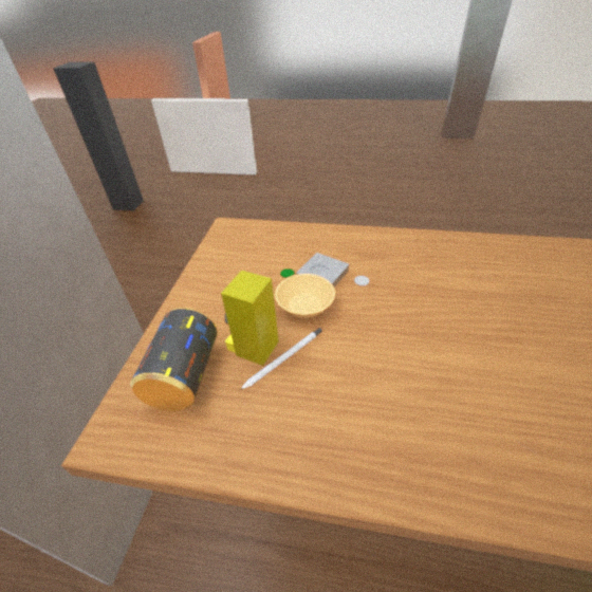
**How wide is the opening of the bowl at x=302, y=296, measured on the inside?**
~8 cm

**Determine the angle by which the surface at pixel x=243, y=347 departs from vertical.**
~0°

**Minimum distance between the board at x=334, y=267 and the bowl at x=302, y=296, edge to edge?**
~1 cm

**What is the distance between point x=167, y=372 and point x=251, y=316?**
~11 cm

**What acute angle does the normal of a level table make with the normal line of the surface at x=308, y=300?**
~0°

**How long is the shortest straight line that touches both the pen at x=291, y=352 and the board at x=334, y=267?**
~8 cm

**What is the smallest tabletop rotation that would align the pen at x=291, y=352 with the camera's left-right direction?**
~43°

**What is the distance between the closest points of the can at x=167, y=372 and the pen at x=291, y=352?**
~5 cm

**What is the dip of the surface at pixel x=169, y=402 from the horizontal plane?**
~90°

